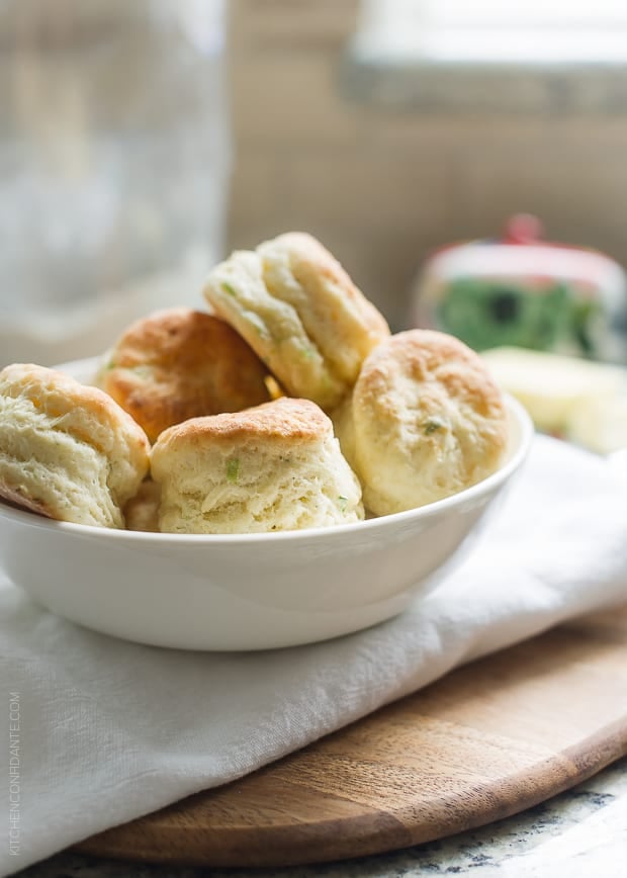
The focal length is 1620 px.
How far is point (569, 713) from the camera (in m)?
0.52
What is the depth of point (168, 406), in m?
0.55
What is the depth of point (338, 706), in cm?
50.5
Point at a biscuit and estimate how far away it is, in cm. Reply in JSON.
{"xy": [255, 471], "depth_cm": 49.0}
